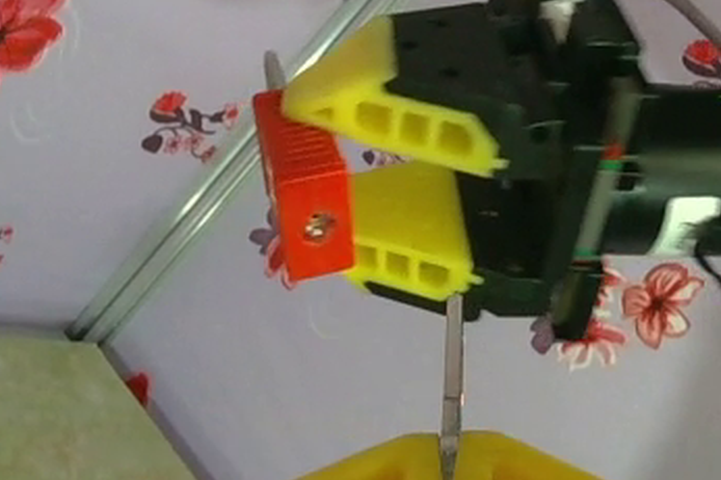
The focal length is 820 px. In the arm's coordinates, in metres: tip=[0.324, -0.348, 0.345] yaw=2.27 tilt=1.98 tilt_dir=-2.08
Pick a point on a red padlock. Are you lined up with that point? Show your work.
Red padlock: at (306, 208)
Where the gripper would land if lowered vertically: below the image
Offset right in the image: about -0.045 m
Offset up in the image: about 0.127 m
Image right, in the arm's axes = (cos(yaw), sin(yaw)) = (cos(2.27), sin(2.27)) = (-0.644, 0.765)
Image up, in the arm's axes = (-sin(yaw), cos(yaw)) = (-0.765, -0.644)
Move = offset right * image right + offset up * image up = -0.045 * (-0.644, 0.765) + 0.127 * (-0.765, -0.644) = (-0.068, -0.116) m
New position = tip + move = (0.324, -0.348) + (-0.068, -0.116) = (0.256, -0.464) m
Length of the move = sqrt((-0.068)^2 + (-0.116)^2) = 0.134 m
Lined up (within 0.02 m)? 0.134 >= 0.02, so no
